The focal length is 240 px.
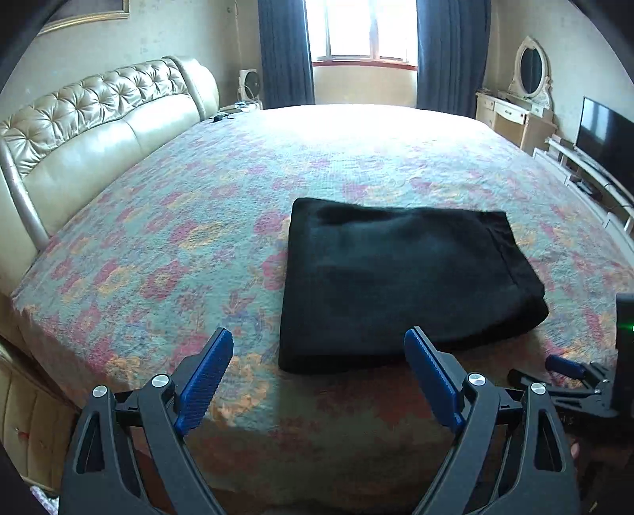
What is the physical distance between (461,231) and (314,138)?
1.947ft

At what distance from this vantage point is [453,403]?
0.06m

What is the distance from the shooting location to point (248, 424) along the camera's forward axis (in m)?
0.17

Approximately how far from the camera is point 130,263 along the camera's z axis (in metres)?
0.33

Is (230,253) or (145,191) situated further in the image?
(145,191)

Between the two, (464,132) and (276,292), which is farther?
(464,132)

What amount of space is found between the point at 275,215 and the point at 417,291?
250mm

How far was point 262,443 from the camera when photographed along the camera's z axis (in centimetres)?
15.8

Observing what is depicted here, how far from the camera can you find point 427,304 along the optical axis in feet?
0.73

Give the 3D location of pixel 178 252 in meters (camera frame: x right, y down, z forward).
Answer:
(-0.217, -0.021, 0.336)

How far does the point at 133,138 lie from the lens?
29.79 inches

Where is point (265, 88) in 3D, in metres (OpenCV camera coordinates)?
(-0.616, -2.066, 2.256)

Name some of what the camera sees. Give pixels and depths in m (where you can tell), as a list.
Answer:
- padded headboard (99, 119)
- flowered bedspread (178, 238): 0.364 m

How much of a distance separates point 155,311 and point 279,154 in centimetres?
52.0

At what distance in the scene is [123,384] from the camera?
181mm

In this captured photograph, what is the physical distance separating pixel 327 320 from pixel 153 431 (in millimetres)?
183

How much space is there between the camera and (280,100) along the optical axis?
2361 mm

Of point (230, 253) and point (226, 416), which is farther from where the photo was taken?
point (230, 253)
